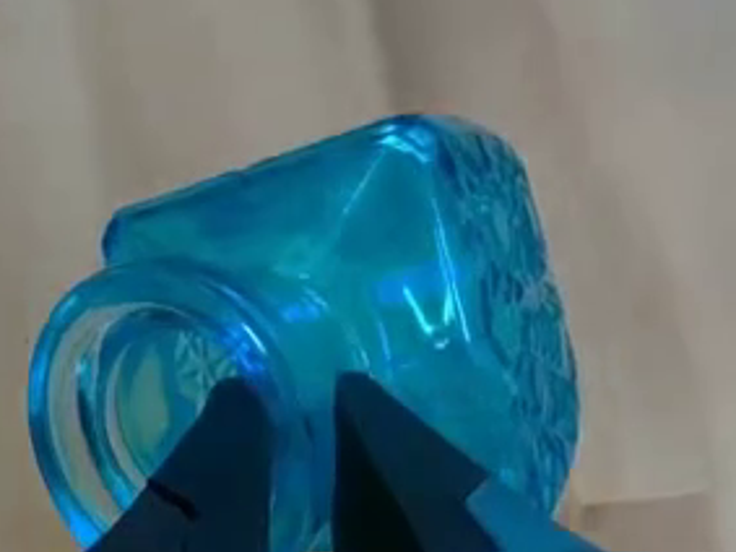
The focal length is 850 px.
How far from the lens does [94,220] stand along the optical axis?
307 millimetres

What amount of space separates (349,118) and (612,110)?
0.280 ft

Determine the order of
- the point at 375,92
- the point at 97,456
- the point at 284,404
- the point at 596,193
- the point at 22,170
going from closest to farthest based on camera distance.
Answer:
1. the point at 284,404
2. the point at 97,456
3. the point at 375,92
4. the point at 596,193
5. the point at 22,170

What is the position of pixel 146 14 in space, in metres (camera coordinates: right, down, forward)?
(-0.079, -0.094, 0.296)

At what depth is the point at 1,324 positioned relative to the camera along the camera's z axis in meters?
0.325

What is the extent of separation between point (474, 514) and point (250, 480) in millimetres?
19

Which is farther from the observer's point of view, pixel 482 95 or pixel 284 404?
pixel 482 95

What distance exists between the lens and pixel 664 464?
29.1cm

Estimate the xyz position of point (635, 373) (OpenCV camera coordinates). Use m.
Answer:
(0.084, 0.031, 0.293)

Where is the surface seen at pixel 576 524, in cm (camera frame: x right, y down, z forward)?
(6.7, 8.3, 30.0)

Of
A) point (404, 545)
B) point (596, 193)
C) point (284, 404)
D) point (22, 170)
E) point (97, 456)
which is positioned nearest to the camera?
point (404, 545)

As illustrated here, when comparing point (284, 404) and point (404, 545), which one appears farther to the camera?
point (284, 404)

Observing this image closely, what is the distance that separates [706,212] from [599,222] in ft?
0.100

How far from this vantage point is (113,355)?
119 millimetres

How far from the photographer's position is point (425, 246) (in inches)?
4.94

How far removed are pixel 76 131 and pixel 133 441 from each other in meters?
0.219

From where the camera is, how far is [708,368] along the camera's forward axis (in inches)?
11.26

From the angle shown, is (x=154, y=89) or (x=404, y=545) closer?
(x=404, y=545)

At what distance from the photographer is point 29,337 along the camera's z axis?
32.1cm

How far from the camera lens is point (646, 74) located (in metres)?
0.288

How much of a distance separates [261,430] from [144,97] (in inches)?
9.30

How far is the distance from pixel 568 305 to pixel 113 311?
20.7 centimetres

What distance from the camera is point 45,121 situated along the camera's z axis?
0.314 m
